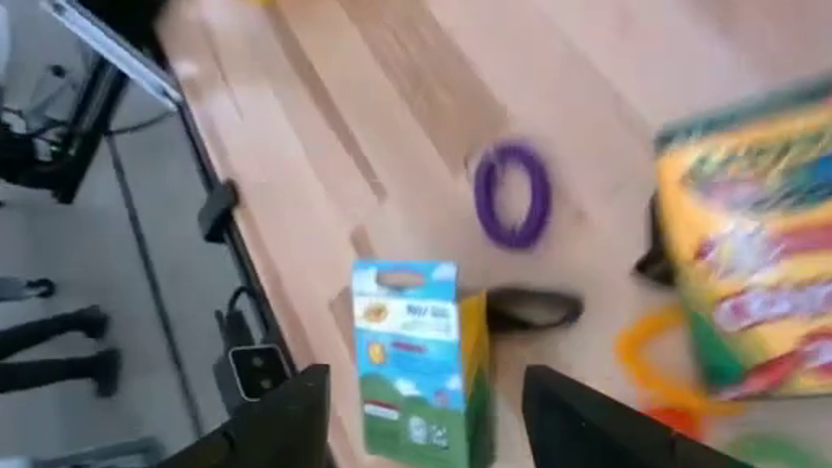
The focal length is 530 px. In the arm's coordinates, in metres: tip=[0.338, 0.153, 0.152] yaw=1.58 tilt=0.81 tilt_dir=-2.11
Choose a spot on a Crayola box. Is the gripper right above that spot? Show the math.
Crayola box: at (421, 332)
Spot straight below the gripper: (654, 346)
Offset right in the picture ≈ -0.096 m
Offset up in the picture ≈ 0.004 m
Picture right, in the arm's axes = (cos(yaw), sin(yaw)) = (cos(1.58), sin(1.58)) = (-0.009, 1.000)
Picture up, in the arm's axes = (-sin(yaw), cos(yaw)) = (-1.000, -0.009)
Move = offset right · picture right + offset up · picture up = -0.096 · (-0.009, 1.000) + 0.004 · (-1.000, -0.009) = (-0.003, -0.096) m
Target = tip + move = (0.338, 0.153) + (-0.003, -0.096) = (0.335, 0.057) m
Length of the move = √((-0.003)² + (-0.096)²) = 0.096 m
Lined up (within 0.02 m)? 0.096 ≥ 0.02, so no
